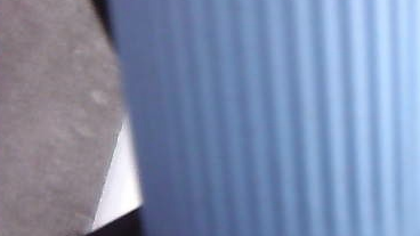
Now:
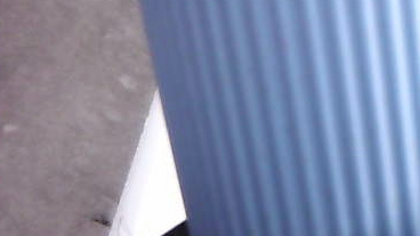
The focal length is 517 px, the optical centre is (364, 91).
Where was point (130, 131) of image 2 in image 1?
[103, 146]
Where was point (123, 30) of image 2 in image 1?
[93, 44]
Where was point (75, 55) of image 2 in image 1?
[44, 72]
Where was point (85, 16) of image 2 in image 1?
[52, 32]
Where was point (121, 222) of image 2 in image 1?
out of view
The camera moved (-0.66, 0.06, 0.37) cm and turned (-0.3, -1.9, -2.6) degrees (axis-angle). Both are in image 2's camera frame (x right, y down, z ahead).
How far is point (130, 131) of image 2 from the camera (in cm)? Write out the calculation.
Same point in image 1: (103, 146)
Lens distortion: small
Without the rotation = (103, 146) rotated by (0.3, 1.9, 2.6) degrees = (122, 131)
Parallax in x = 122 - 130 = -8 px, too small to triangulate
Depth by eye: about 33.9 cm
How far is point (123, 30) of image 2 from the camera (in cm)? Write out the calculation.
Same point in image 1: (93, 44)
Lens distortion: small
Without the rotation = (93, 44) rotated by (0.3, 1.9, 2.6) degrees = (117, 30)
Parallax in x = 117 - 123 = -6 px, too small to triangulate
Depth by eye: about 37.8 cm
